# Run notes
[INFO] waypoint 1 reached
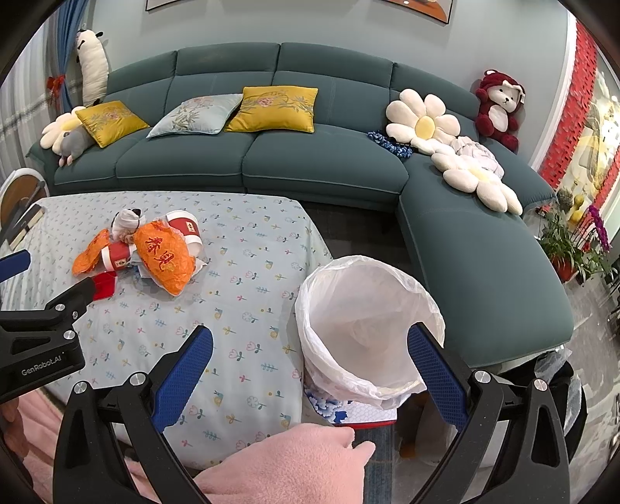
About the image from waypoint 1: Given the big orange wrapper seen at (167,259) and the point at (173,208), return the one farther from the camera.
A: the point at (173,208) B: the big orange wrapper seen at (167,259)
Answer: A
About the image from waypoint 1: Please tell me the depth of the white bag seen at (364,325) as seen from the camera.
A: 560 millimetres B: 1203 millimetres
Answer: A
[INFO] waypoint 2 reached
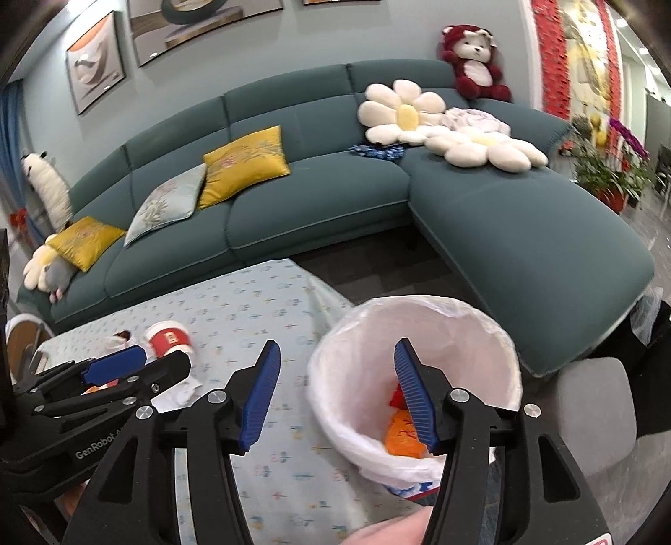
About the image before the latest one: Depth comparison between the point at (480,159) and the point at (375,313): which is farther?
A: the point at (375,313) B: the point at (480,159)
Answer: B
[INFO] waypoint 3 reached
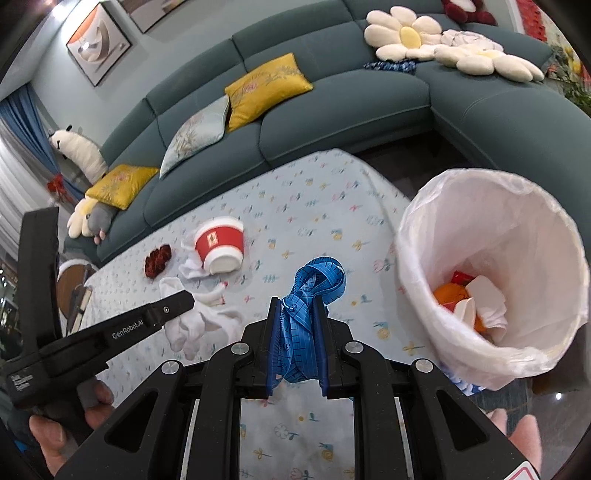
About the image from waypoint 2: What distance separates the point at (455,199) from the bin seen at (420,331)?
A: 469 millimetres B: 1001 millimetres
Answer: A
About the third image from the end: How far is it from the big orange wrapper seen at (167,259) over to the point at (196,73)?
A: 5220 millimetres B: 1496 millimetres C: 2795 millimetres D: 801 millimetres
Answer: B
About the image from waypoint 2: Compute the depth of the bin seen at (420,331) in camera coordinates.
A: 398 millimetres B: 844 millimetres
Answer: A
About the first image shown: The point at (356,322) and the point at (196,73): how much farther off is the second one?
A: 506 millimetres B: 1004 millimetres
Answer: A
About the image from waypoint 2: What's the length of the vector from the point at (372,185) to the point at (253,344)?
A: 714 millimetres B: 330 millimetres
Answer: A
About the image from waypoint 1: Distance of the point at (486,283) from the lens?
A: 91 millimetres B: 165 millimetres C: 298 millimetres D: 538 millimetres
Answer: D
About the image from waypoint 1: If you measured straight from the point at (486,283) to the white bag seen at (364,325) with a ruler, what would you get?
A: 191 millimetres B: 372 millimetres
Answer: B
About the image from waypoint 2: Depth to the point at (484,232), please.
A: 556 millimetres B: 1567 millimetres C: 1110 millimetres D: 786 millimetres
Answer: A
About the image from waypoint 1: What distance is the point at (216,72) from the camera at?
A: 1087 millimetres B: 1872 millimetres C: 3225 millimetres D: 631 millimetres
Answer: A
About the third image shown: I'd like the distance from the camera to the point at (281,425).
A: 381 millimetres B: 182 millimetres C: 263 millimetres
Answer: B
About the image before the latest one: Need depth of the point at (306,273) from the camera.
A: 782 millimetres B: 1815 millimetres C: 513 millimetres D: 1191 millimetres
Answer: C
